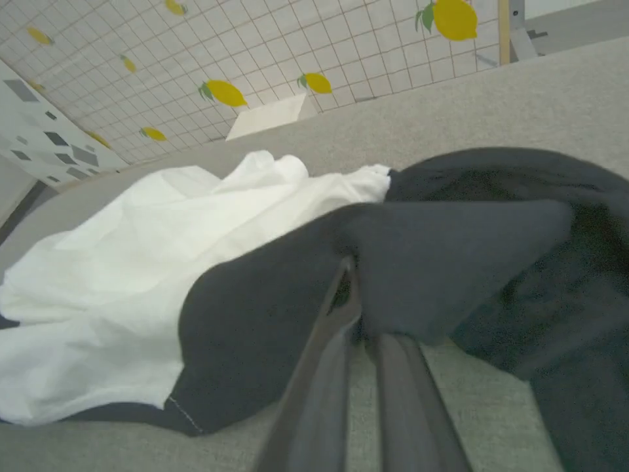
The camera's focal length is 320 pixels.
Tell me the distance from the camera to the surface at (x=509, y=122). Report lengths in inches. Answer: 7.6 inches
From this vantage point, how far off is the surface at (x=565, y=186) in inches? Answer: 5.0 inches
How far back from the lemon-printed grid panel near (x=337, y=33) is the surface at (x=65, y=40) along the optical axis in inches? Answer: 6.7 inches
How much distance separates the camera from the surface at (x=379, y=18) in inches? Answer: 25.7 inches
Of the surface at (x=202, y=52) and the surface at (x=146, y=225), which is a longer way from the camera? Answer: the surface at (x=202, y=52)
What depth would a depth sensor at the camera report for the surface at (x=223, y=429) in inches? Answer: 6.5 inches
